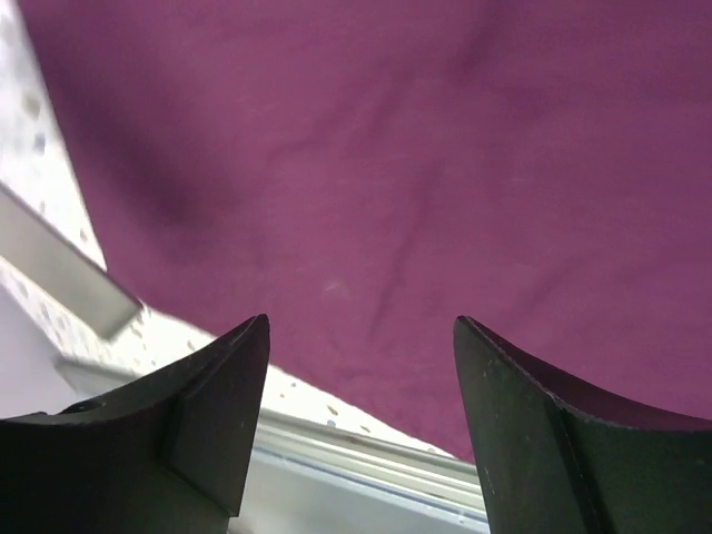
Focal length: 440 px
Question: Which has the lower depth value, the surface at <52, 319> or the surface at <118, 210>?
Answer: the surface at <118, 210>

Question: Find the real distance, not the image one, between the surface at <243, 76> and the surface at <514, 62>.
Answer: 0.153 meters

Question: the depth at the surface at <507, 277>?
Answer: 0.262 meters

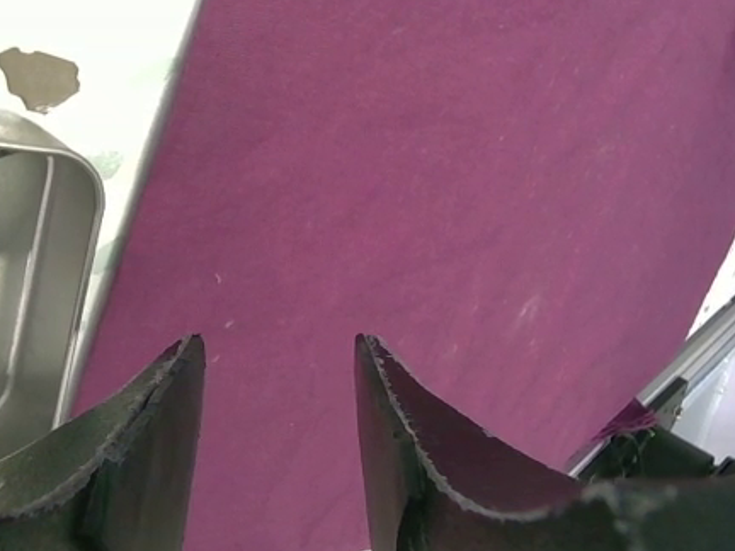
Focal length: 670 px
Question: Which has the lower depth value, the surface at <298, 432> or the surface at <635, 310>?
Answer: the surface at <298, 432>

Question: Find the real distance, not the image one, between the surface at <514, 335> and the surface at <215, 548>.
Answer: 0.202 meters

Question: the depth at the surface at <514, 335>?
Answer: 0.387 meters

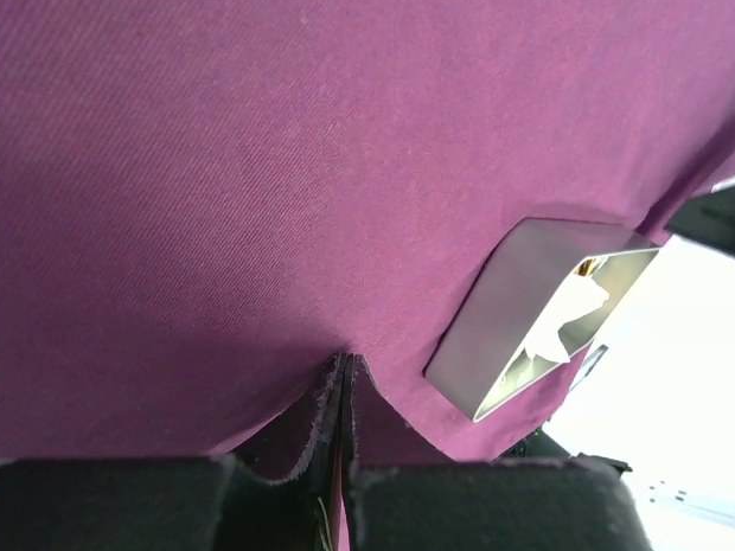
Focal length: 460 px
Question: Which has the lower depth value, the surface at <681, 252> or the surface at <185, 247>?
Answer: the surface at <185, 247>

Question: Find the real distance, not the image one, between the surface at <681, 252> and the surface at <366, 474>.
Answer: 0.844 meters

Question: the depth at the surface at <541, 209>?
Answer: 0.188 meters

